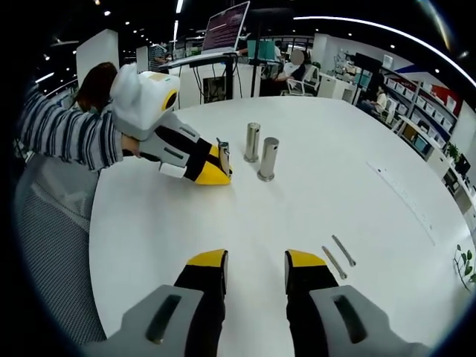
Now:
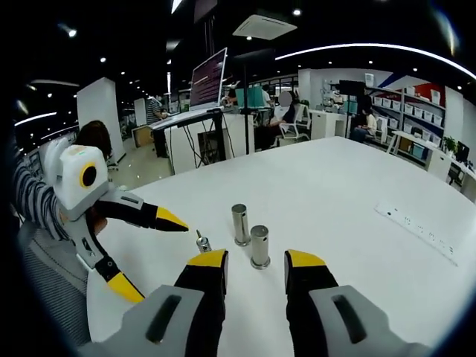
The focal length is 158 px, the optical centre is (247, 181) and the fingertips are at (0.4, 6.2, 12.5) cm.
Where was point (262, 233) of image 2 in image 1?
[273, 142]
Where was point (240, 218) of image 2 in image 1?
[253, 134]
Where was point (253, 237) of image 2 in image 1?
[264, 147]
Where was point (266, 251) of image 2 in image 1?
[273, 164]
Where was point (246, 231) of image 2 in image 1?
[256, 149]
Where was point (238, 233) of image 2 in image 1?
[248, 150]
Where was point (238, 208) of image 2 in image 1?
[253, 125]
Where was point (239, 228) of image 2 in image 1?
[251, 145]
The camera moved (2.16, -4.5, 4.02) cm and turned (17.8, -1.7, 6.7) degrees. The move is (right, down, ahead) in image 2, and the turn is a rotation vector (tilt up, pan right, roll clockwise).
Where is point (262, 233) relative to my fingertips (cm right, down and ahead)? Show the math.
Same point in image 1: (273, 142)
Lens distortion: too large to triangulate
Depth ~ 15.8 cm
Right of the camera = (x - centre x) * depth / focal length = (262 - 247) * 15.8 / 158 = 1.5 cm
Down from the camera = (y - centre y) * depth / focal length = (233 - 181) * 15.8 / 158 = 5.2 cm
Offset = (right, down, depth) - fingertips = (1.5, 5.2, 15.8) - (0.4, 6.2, 12.5) = (1.1, -1.0, 3.3) cm
Between the fingers? no
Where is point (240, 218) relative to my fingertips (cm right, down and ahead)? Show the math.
Same point in image 1: (253, 134)
Lens distortion: too large to triangulate
Depth ~ 19.5 cm
Right of the camera = (x - centre x) * depth / focal length = (240 - 247) * 19.5 / 158 = -0.9 cm
Down from the camera = (y - centre y) * depth / focal length = (218 - 181) * 19.5 / 158 = 4.6 cm
Offset = (right, down, depth) - fingertips = (-0.9, 4.6, 19.5) - (0.4, 6.2, 12.5) = (-1.3, -1.6, 7.0) cm
Between the fingers? no
